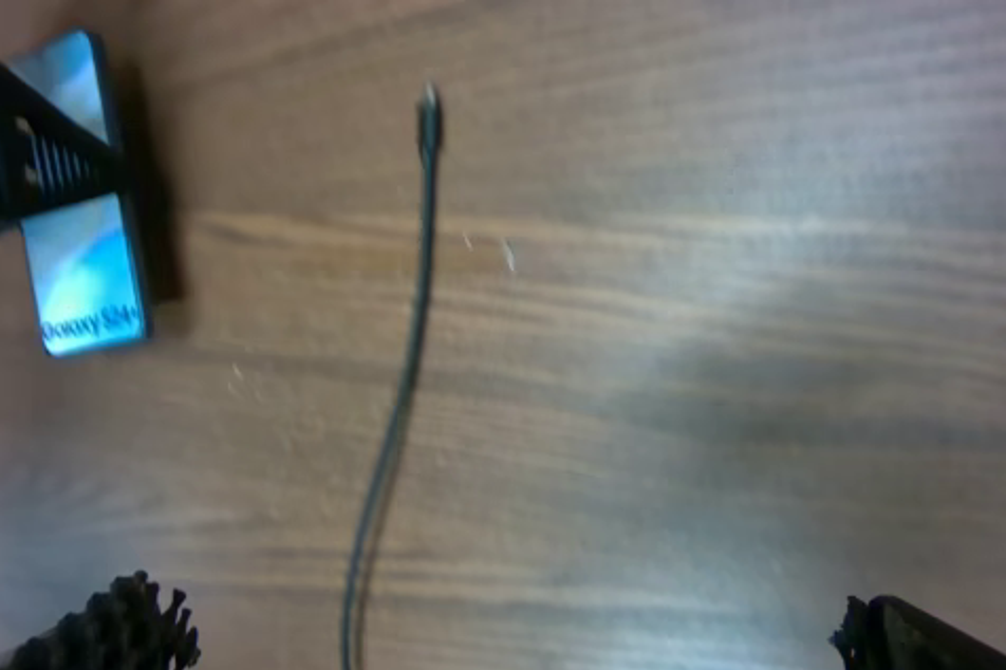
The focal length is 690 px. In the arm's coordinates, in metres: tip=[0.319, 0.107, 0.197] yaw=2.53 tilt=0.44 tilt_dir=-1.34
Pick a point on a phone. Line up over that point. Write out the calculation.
Phone: pixel (83, 239)
Where the gripper would land: (694, 395)
Offset right in the picture ≈ -0.300 m
Offset up in the picture ≈ 0.068 m
Picture right, in the arm's axes = (cos(yaw), sin(yaw)) = (cos(2.53), sin(2.53)) = (-0.819, 0.574)
Picture up, in the arm's axes = (-sin(yaw), cos(yaw)) = (-0.574, -0.819)
Move = offset right × picture right + offset up × picture up = -0.300 × (-0.819, 0.574) + 0.068 × (-0.574, -0.819) = (0.207, -0.228) m
Goal = tip + move = (0.319, 0.107) + (0.207, -0.228) = (0.526, -0.121) m
Distance to move = √(0.207² + (-0.228)²) = 0.308 m
Lined up before moving (within 0.02 m)? 0.308 ≥ 0.02, so no
